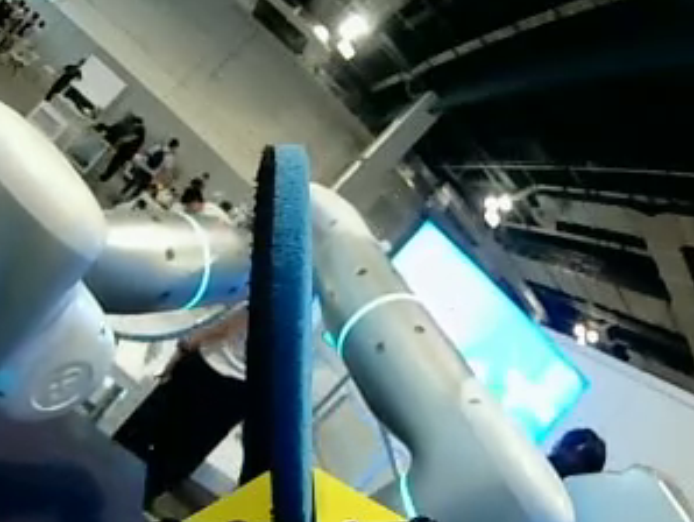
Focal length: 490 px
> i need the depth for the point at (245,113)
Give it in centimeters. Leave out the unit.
852.3
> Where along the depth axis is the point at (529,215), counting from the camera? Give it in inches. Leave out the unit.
313.6
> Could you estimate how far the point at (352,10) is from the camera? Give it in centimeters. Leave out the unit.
704.9
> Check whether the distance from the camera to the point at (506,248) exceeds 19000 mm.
No
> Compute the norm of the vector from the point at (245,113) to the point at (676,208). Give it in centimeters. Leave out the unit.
712.8
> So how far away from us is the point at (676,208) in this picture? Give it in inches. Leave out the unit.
205.9
